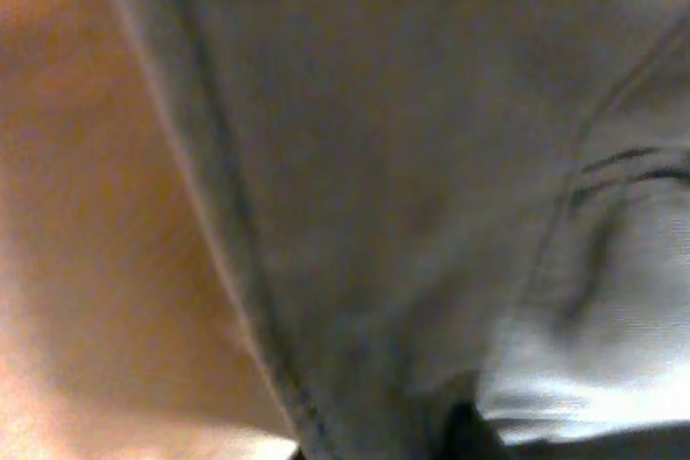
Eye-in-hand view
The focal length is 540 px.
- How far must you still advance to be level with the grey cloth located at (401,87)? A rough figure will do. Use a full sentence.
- Looking down the gripper's axis, the fingertips are behind the grey cloth located at (401,87) by 2 centimetres.
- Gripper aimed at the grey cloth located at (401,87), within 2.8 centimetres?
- no
